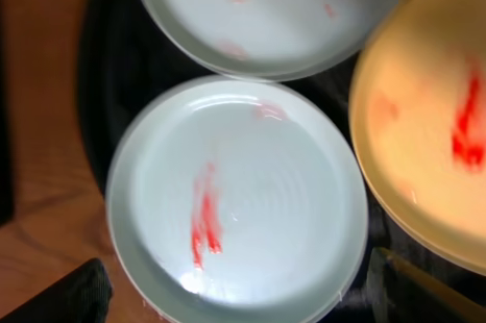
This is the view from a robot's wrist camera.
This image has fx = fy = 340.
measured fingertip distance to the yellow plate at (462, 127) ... 19.4 cm
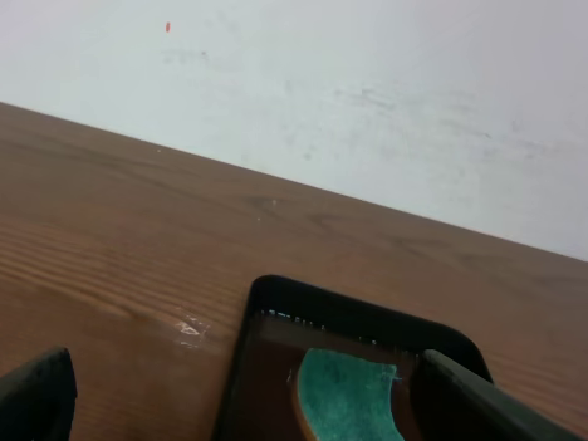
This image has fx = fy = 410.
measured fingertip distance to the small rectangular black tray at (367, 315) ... 26.8 cm
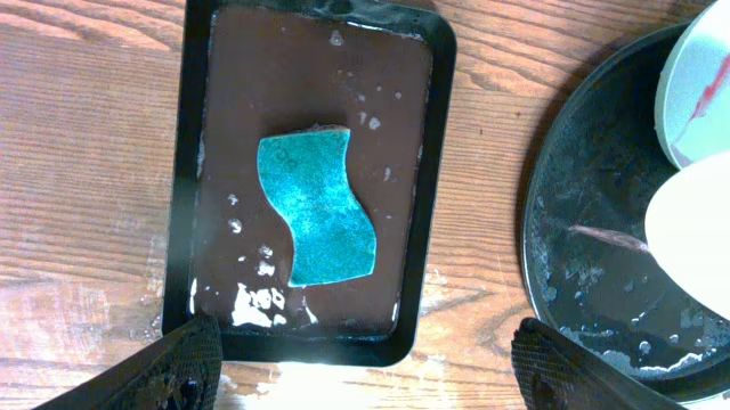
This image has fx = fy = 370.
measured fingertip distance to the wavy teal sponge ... 19.9 cm
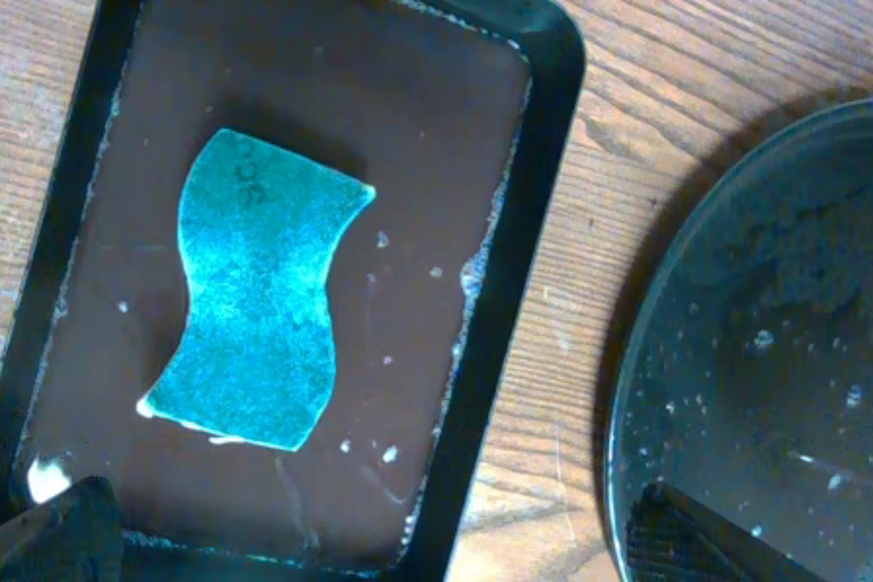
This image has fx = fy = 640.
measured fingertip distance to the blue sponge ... 16.8 cm
